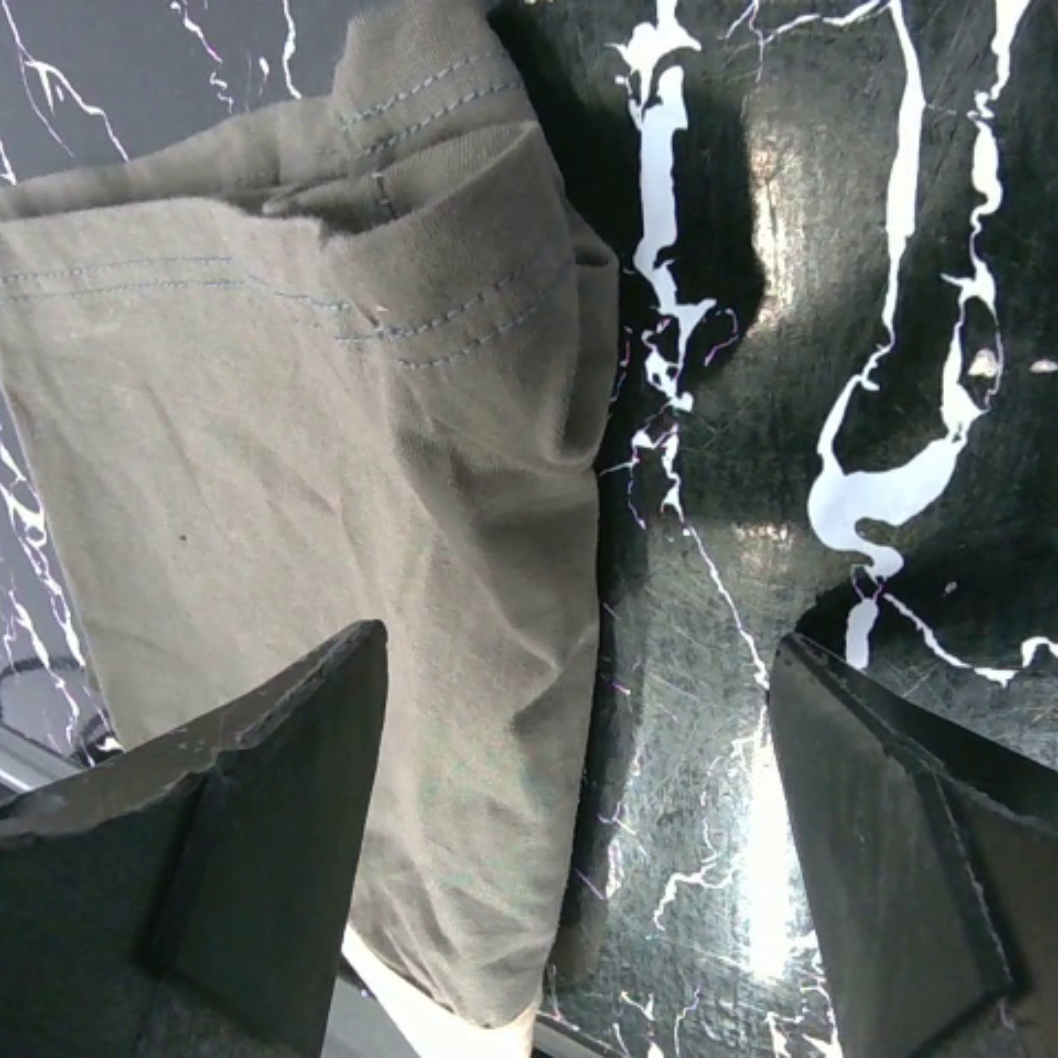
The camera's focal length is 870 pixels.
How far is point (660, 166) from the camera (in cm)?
12.6
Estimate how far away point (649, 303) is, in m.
0.136
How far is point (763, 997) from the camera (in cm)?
19.6
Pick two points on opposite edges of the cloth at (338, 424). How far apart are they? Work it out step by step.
Actual span ≈ 20.0 cm
Opposite edges: (225, 121), (543, 967)
Span in pixels = sqrt((543 - 225)^2 + (967 - 121)^2) = 904 px
